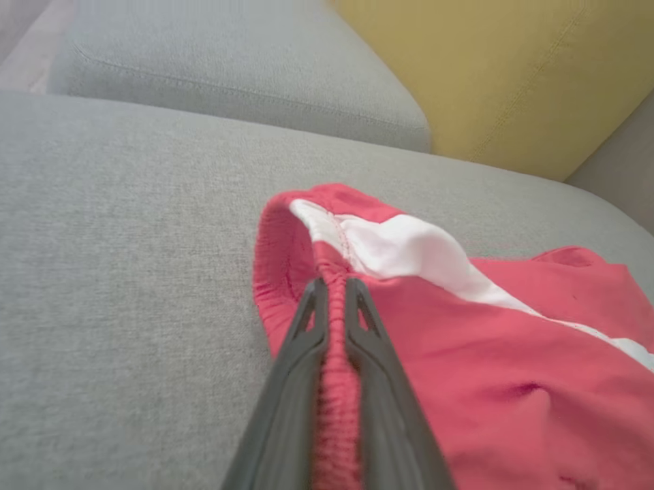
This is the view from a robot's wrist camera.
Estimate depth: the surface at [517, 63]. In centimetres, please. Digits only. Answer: 50.1
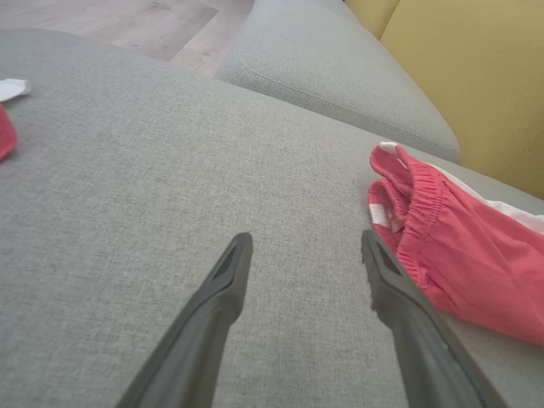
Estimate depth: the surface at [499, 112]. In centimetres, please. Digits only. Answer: 56.3
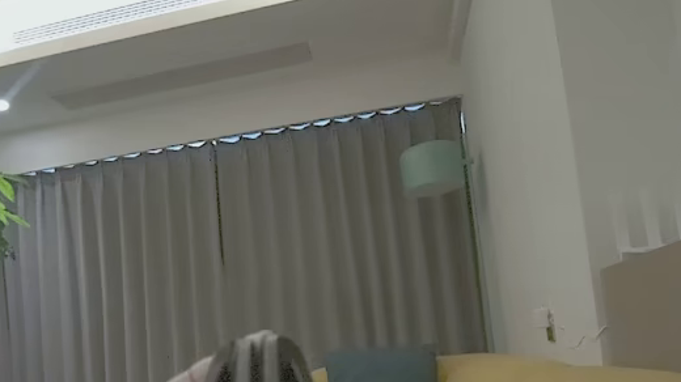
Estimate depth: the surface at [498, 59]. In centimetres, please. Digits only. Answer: 268.6
